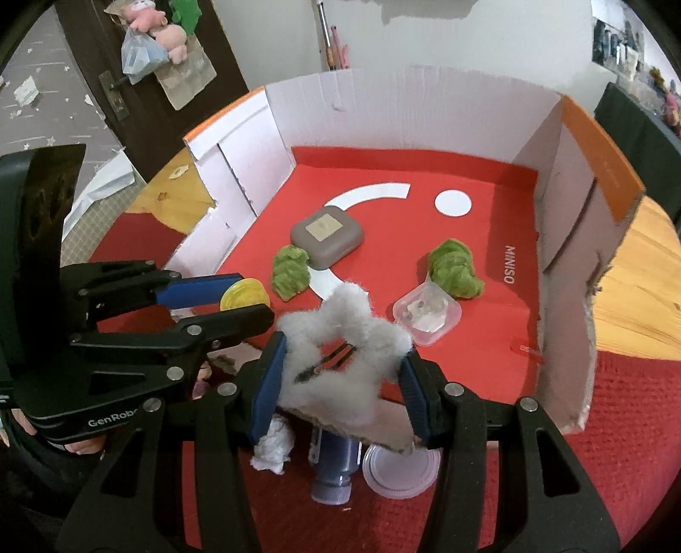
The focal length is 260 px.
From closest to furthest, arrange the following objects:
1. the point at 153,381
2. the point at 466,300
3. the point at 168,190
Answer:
the point at 153,381
the point at 466,300
the point at 168,190

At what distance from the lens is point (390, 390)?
0.133 meters

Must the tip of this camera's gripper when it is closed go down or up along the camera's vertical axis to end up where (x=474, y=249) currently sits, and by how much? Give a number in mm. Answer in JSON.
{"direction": "up", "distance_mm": 53}

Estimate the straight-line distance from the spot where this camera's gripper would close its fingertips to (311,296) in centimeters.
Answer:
6.1

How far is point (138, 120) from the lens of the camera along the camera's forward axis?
0.731 metres

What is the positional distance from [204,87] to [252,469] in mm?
1494

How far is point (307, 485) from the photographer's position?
11.6 centimetres

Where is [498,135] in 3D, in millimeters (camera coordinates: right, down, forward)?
(131, -112, 165)

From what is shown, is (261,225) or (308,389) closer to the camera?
(308,389)

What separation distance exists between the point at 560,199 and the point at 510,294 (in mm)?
85

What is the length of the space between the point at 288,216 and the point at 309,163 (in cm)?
7.8

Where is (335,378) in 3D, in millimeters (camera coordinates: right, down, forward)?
(-1, 44, 101)

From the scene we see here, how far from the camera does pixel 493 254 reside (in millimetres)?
169

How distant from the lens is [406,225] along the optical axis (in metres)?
0.205

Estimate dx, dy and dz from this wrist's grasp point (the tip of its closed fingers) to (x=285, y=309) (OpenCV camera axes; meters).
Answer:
(-0.039, -0.010, 0.052)

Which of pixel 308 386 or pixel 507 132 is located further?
pixel 507 132

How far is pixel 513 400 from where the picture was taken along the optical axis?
0.106 m

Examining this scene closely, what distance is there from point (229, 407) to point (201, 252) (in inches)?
6.74

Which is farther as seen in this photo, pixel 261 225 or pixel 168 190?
pixel 168 190

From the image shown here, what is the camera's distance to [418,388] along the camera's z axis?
7.8 centimetres

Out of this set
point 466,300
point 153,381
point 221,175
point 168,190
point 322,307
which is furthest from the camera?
point 168,190

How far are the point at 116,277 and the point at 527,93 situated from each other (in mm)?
310

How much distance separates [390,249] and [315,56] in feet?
4.138

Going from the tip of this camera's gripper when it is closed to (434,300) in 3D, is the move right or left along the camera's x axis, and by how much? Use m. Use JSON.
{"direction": "right", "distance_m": 0.054}

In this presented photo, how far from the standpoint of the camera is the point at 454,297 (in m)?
0.157

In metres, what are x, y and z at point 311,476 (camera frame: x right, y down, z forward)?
(-0.016, 0.120, 0.119)

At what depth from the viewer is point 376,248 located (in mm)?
199
